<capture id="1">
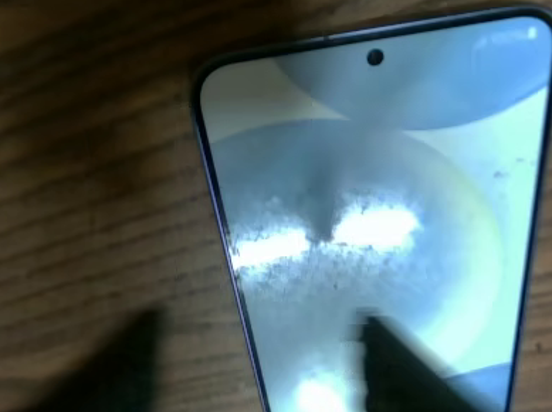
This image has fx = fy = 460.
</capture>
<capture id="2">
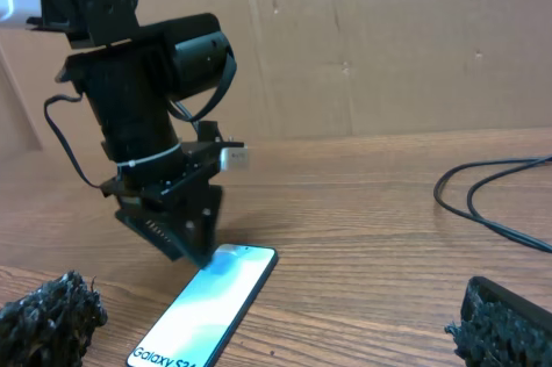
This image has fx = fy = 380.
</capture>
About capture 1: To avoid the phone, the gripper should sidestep left.
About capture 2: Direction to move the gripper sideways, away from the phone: right.
